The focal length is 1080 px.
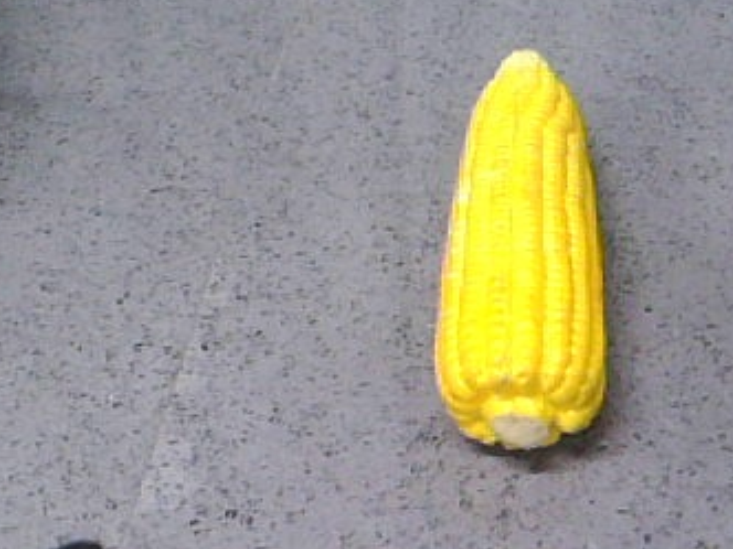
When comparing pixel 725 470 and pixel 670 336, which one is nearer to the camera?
pixel 725 470

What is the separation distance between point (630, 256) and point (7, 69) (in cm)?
27.8

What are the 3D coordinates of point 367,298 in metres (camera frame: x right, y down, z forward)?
(0.000, 0.009, 0.380)

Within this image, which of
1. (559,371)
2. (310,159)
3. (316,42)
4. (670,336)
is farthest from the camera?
(316,42)

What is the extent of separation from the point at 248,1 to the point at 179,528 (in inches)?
11.06

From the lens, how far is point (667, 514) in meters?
0.31

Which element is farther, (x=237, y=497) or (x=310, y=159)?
(x=310, y=159)

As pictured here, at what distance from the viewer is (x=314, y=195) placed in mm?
420

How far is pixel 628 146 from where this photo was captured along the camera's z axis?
0.43 meters

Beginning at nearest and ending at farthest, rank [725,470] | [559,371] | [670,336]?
[559,371] → [725,470] → [670,336]

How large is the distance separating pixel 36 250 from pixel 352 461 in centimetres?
15.0

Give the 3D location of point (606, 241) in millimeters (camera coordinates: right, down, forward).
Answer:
(88, -12, 396)

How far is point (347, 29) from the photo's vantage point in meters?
0.50

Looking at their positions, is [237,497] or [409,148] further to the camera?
[409,148]

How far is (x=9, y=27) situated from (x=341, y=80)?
15.5 cm

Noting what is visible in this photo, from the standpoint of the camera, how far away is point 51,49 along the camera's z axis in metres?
0.49

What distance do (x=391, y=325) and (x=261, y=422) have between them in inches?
2.28

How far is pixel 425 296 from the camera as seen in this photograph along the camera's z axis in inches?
14.95

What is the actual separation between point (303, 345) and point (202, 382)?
3.6 centimetres

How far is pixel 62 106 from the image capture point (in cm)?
46.2

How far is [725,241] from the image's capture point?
1.290 feet

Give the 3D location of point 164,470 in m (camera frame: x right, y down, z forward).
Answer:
(-0.061, 0.060, 0.333)

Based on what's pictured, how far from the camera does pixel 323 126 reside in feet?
1.47
